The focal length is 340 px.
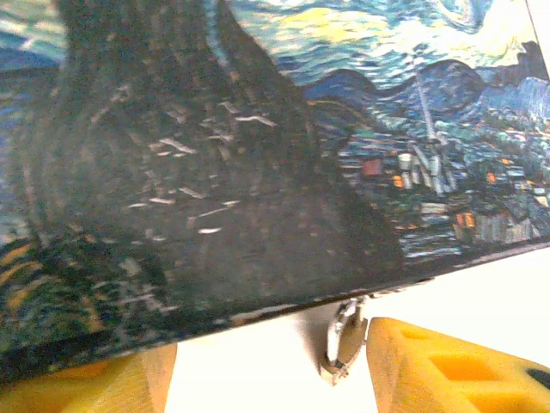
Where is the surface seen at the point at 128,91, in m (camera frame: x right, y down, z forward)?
(-0.026, -0.022, 0.063)

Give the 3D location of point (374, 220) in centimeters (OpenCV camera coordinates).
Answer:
(2.7, 0.3, 8.6)

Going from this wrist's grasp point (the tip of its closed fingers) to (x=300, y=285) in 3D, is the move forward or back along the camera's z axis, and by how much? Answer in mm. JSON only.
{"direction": "back", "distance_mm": 21}

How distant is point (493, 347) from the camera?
9.32 inches

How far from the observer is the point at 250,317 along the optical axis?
0.217 feet

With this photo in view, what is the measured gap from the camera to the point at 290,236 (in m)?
0.074

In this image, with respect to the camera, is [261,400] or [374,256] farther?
[261,400]

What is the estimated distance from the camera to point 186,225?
0.208 ft

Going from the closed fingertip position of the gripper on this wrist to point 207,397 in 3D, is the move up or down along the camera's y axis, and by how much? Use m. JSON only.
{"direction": "down", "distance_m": 0.044}

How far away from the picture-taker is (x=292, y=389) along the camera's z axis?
15.9 cm

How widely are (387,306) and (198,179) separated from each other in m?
0.167

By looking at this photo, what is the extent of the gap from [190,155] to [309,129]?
3.1 cm

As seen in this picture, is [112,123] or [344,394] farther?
[344,394]

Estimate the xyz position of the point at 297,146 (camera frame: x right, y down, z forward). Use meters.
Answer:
(0.007, -0.015, 0.080)

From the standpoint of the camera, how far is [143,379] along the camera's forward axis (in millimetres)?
72

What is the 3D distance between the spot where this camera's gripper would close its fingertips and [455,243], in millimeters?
60

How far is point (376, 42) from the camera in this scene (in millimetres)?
101

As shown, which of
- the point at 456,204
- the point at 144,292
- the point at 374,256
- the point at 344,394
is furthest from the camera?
the point at 344,394

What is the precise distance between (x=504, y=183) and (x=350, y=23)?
3.12 inches

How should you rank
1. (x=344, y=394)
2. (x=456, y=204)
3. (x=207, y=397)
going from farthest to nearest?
(x=344, y=394) → (x=207, y=397) → (x=456, y=204)

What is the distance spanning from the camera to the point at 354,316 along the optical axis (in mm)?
154

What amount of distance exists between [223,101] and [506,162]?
0.111m

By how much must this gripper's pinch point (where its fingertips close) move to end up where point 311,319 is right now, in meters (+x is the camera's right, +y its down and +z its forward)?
(0.021, 0.022, 0.077)

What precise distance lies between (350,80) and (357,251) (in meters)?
0.047

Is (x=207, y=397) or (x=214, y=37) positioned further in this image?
(x=207, y=397)

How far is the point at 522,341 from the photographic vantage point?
10.05 inches
